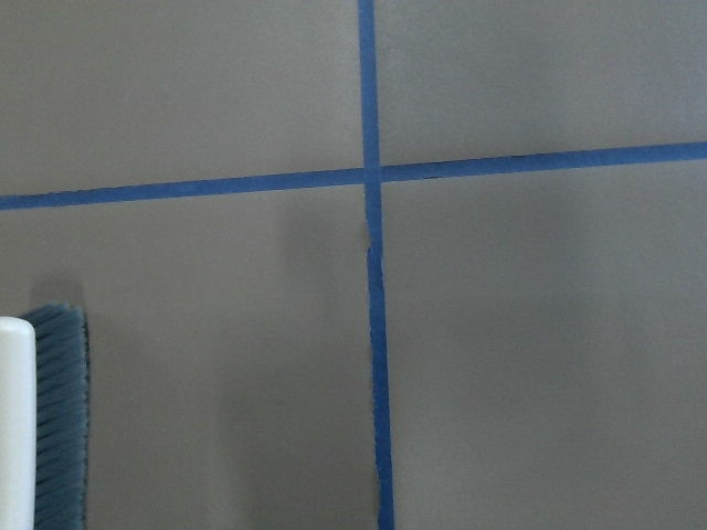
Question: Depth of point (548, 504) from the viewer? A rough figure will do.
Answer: 29 centimetres

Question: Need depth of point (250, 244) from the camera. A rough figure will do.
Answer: 33 centimetres

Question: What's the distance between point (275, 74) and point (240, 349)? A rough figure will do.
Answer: 18 centimetres

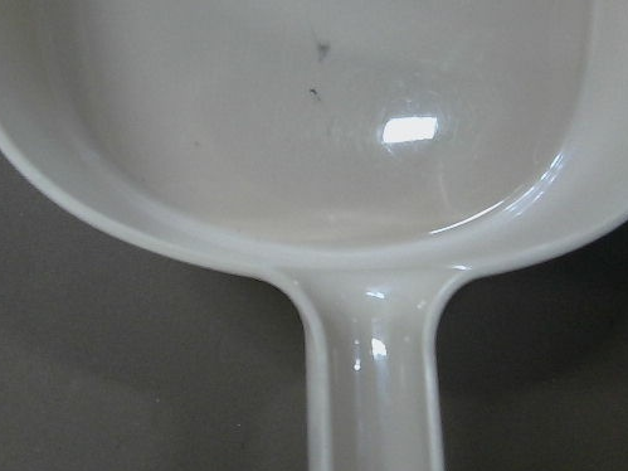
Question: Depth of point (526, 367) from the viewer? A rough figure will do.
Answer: 22 centimetres

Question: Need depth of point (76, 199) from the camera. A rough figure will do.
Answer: 17 centimetres

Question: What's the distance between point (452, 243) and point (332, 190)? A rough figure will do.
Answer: 5 centimetres

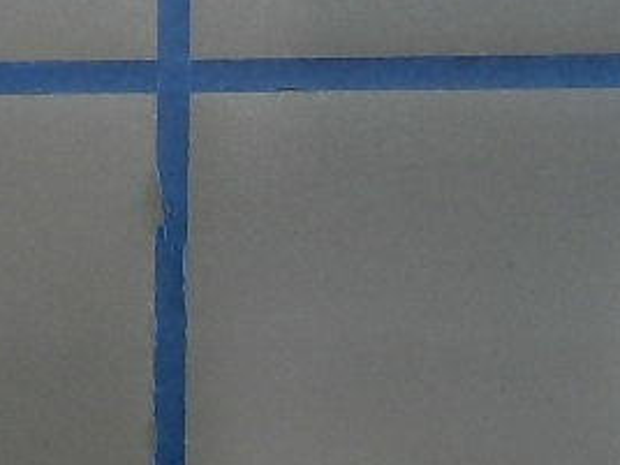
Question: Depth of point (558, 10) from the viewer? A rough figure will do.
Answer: 33 centimetres

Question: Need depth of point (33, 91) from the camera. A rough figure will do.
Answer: 33 centimetres

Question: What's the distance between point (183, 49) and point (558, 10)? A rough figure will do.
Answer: 11 centimetres

